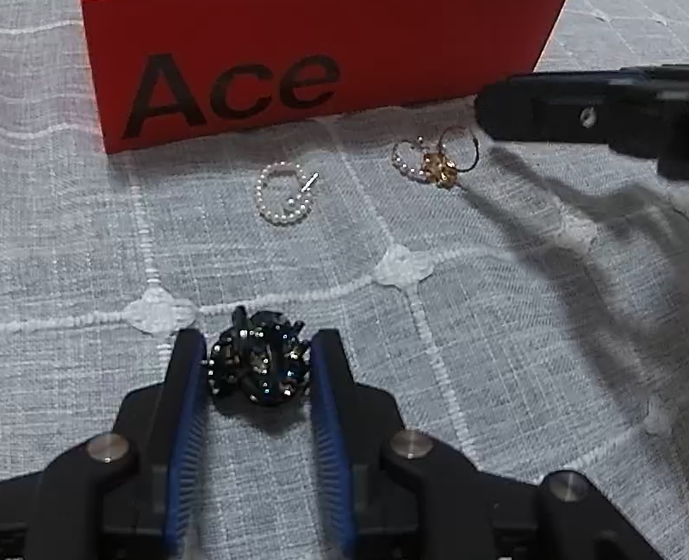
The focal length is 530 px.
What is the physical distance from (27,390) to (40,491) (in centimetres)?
6.2

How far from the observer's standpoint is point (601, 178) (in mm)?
196

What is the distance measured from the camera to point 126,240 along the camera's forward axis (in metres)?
0.140

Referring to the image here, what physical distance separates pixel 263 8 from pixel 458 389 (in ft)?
0.382

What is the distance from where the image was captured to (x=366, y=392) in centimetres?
10.1

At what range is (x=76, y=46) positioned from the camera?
0.174 meters

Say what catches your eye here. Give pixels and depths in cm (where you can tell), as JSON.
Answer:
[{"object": "earring", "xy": [437, 163], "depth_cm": 18.1}, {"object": "pearl ring", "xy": [284, 193]}]

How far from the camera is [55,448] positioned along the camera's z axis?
0.360 feet

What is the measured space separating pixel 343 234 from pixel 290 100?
49mm

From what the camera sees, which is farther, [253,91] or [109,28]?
[253,91]

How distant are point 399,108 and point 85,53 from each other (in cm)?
12.4

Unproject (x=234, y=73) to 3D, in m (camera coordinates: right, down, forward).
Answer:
(-0.032, -0.061, 0.147)

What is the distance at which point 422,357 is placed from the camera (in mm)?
143

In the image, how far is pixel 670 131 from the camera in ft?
0.325

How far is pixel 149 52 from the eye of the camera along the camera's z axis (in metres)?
0.127

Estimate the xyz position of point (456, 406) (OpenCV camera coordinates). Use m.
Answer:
(0.030, 0.034, 0.137)

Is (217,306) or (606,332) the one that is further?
(606,332)

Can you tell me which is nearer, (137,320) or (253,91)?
(137,320)
